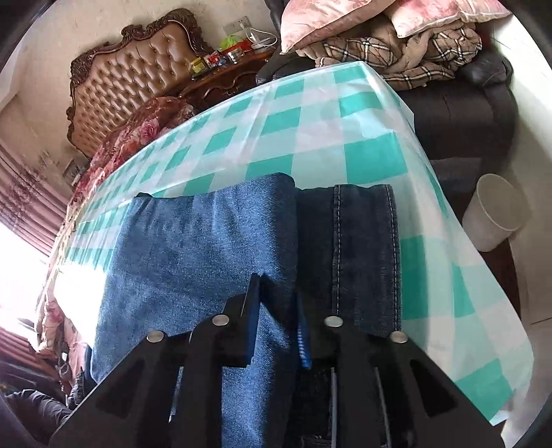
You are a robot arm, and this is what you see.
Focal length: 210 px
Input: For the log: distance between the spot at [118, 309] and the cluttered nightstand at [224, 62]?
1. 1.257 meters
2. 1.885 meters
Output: 1. 1.257 meters
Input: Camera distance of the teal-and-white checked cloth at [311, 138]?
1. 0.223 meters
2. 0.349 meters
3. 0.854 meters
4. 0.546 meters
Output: 1. 0.223 meters
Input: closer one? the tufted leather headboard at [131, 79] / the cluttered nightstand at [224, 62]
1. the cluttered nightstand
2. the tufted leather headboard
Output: 1. the cluttered nightstand
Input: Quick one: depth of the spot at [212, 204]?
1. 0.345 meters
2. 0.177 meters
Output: 2. 0.177 meters
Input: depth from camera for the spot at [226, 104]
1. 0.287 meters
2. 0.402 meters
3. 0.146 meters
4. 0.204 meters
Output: 2. 0.402 meters
